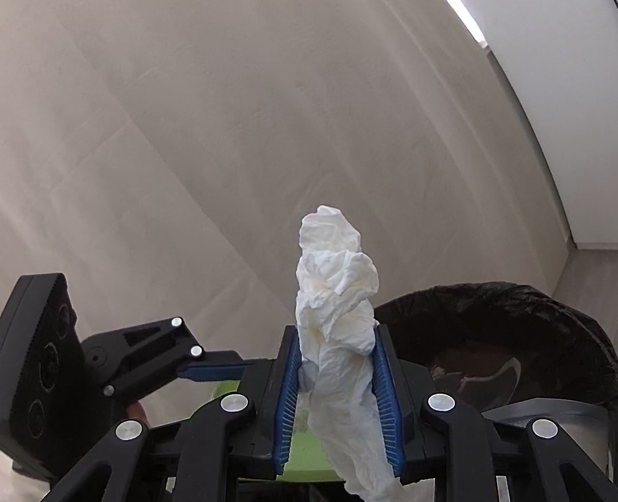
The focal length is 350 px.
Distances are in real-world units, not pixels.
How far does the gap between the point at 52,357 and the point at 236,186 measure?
0.45m

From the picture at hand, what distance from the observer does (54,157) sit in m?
0.41

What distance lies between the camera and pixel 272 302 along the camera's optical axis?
1.917 ft

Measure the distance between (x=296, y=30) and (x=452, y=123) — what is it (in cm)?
43.5

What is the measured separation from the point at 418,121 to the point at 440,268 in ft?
1.10

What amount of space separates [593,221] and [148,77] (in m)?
1.46

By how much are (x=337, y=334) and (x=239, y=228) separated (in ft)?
1.54

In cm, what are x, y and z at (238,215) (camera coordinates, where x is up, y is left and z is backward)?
(5.7, 11.3, -55.3)

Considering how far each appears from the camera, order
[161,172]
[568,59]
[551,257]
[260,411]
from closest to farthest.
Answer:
[260,411]
[161,172]
[568,59]
[551,257]

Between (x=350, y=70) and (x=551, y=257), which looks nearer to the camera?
(x=350, y=70)

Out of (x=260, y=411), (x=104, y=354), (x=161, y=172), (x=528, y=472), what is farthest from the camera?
(x=161, y=172)

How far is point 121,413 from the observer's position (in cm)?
16.8

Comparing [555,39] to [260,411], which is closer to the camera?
[260,411]

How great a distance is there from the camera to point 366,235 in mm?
663

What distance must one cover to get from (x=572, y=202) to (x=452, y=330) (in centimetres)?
122.8

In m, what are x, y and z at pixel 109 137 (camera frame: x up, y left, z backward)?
(0.171, 0.304, -0.450)

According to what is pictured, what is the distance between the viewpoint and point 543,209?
3.391 ft

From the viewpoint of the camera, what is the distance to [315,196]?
613mm

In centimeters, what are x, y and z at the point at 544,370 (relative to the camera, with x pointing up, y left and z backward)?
(-7.9, -15.3, -18.3)

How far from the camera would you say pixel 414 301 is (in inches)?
9.04

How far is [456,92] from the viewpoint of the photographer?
30.56 inches

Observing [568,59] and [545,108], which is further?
[545,108]

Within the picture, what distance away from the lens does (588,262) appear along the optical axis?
1.08 m
